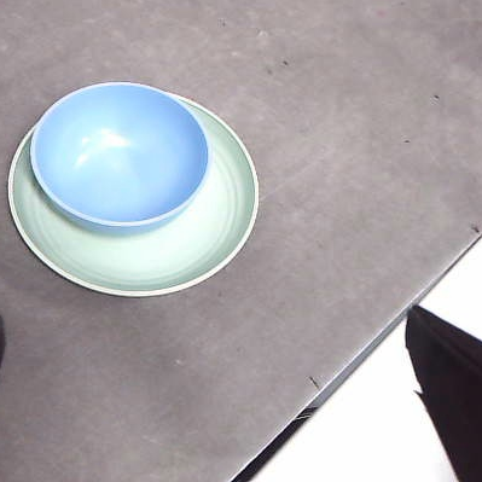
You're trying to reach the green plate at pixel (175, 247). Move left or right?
left

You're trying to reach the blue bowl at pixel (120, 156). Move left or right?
left

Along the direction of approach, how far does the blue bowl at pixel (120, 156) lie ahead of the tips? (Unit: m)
roughly 0.359 m

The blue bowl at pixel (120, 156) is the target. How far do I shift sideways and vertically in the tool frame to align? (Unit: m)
0.078 m left and 0.068 m down

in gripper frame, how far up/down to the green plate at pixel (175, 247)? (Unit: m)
0.124 m down

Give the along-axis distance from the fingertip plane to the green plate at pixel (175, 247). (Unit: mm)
roughly 291 mm

